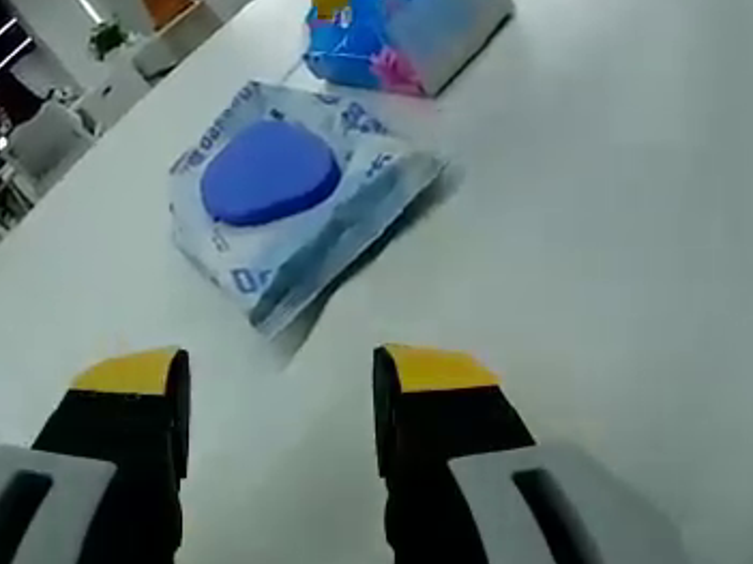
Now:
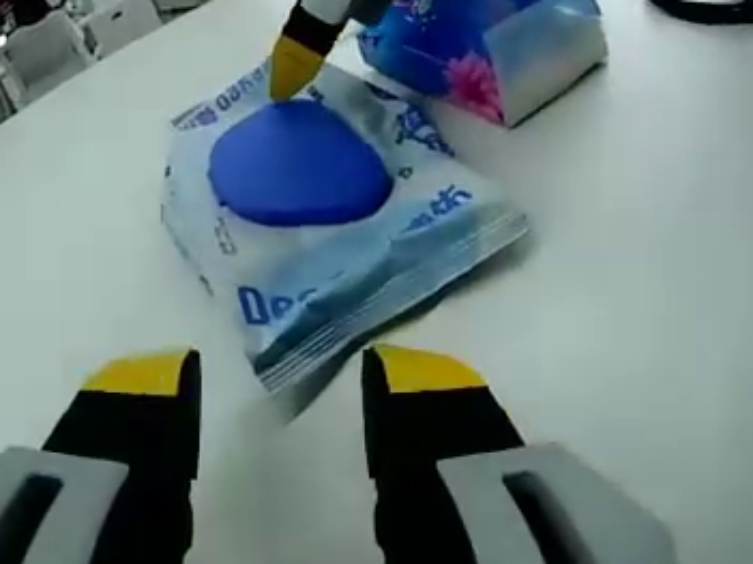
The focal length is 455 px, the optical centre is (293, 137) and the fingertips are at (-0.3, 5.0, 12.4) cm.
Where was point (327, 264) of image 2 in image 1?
[296, 239]
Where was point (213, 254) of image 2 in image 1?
[212, 254]
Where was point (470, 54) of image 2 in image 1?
[384, 48]
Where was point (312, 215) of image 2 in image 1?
[283, 206]
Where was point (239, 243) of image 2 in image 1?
[231, 242]
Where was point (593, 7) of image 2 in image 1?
out of view
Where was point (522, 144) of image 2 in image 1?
[443, 107]
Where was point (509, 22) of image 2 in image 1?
[407, 10]
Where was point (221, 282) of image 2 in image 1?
[223, 272]
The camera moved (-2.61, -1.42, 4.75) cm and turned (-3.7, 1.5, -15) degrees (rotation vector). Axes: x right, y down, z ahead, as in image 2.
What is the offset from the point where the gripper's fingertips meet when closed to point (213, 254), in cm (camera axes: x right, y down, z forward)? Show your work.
In image 1: (212, 254)
Lens distortion: small
Corrected for the turn = (212, 254) rotated by (3.7, -1.5, 15) degrees = (177, 198)
Parallax in y = 198 - 254 = -56 px
Pixels from centre = 198 - 137 = 61 px
Depth = (focal length * move down - pixels from centre * move ahead) / parallax = (455 * (-1.42) - 61 * 4.75) / (-56) = (-646.1 - 289.75) / (-56) = -935.85 / (-56) = 16.7 cm
Right of the camera ≈ -3.1 cm
Down from the camera ≈ 4.4 cm
From the fingertips = (right, down, depth) - fingertips = (-3.1, 4.4, 16.7) - (-0.3, 5.0, 12.4) = (-2.8, -0.6, 4.3) cm
Is that point where the fingertips would close? no
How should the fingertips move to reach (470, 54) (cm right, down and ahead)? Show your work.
In image 1: (384, 48)
Lens distortion: too large to triangulate
Estimated depth ≈ 20.9 cm
Right of the camera ≈ 8.7 cm
Down from the camera ≈ -4.1 cm
From the fingertips = (right, down, depth) - fingertips = (8.7, -4.1, 20.9) - (-0.3, 5.0, 12.4) = (9.0, -9.1, 8.5) cm
Is that point where the fingertips would close? no
